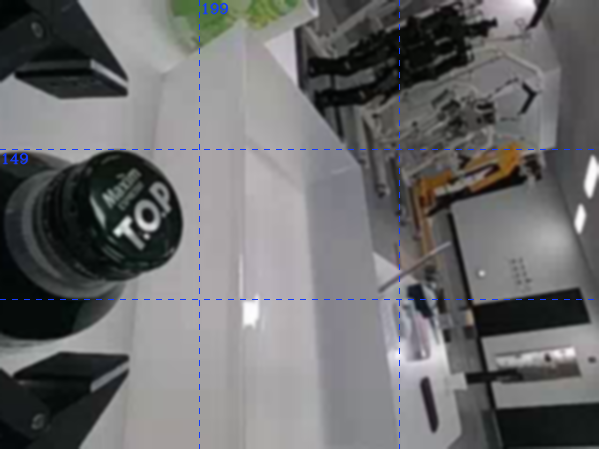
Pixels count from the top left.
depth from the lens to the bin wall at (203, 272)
0.247 meters
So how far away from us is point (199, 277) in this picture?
0.247 meters
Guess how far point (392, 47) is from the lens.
2.770 meters
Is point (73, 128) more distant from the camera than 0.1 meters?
Yes
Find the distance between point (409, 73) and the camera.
2.942 meters
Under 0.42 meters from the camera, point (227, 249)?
Yes
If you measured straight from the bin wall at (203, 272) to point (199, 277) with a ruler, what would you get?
0.004 meters
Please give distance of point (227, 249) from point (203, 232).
0.026 meters
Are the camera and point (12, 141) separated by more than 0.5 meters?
No
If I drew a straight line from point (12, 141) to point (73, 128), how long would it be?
0.044 meters
